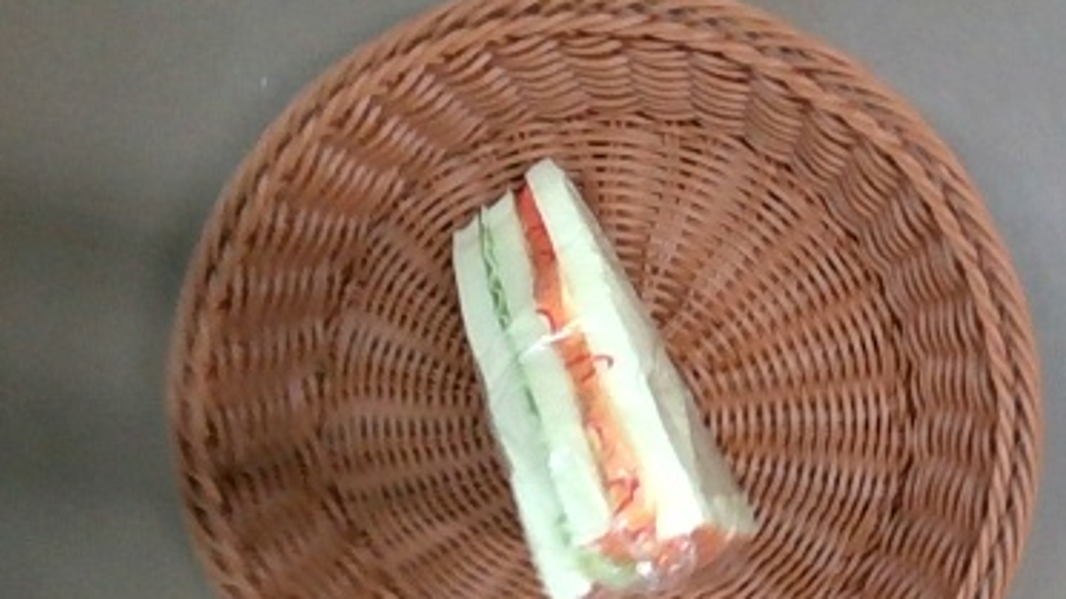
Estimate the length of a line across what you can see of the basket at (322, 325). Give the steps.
Actual size ≈ 29.0 cm
Opposite edges: (170, 409), (1038, 409)
Size in the image = 1038 − 170 = 868 px
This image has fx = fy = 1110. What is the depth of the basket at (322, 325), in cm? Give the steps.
Distance = focal length × actual size / size in the image = 1110 × 29.0 / 868 = 37.1 cm
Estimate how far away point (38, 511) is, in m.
0.44
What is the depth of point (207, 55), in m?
0.40
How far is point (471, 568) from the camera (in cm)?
42.7
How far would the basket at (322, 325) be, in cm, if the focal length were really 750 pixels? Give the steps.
Distance = focal length × actual size / size in the image = 750 × 29.0 / 868 = 25.1 cm
